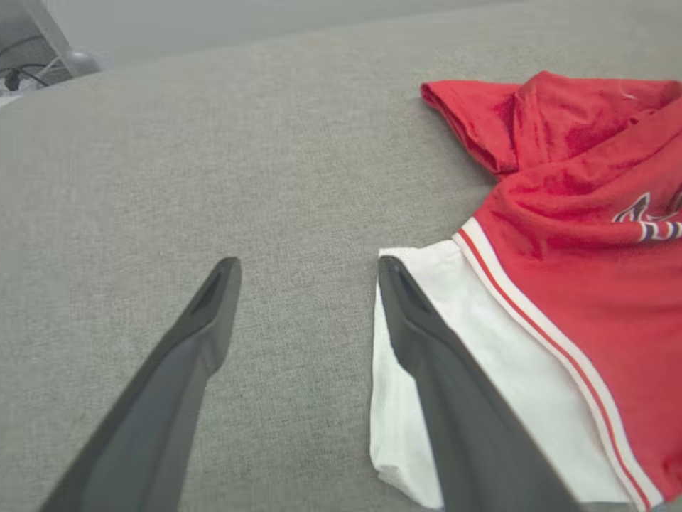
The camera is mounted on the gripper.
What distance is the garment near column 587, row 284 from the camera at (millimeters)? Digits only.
208
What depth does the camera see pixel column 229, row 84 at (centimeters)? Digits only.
28.5
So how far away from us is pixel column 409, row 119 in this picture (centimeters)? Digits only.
26.8
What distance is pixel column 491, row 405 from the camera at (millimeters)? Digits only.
66
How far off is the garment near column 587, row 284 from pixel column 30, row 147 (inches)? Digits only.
16.4
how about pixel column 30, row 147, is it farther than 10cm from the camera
Yes
